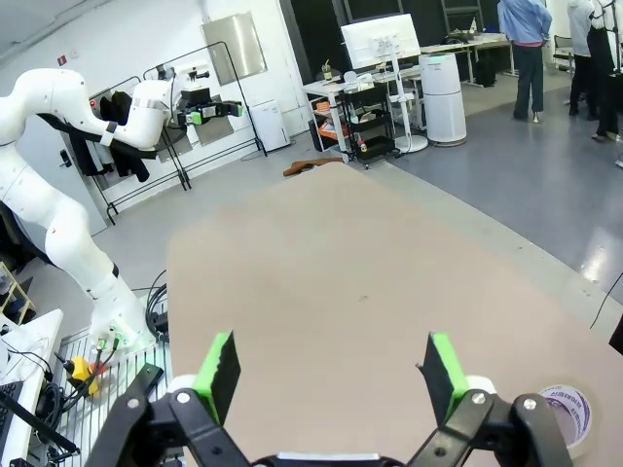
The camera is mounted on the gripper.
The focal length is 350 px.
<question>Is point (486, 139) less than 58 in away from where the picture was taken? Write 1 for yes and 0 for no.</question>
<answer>0</answer>
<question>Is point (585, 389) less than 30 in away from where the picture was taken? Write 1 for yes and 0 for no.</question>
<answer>1</answer>
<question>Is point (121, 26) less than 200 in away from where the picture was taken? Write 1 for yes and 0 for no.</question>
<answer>1</answer>
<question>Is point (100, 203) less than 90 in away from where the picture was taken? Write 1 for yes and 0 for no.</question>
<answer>0</answer>
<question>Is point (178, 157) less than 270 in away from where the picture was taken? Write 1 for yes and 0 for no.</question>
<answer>1</answer>
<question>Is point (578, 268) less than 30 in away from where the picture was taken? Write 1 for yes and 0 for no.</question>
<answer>0</answer>
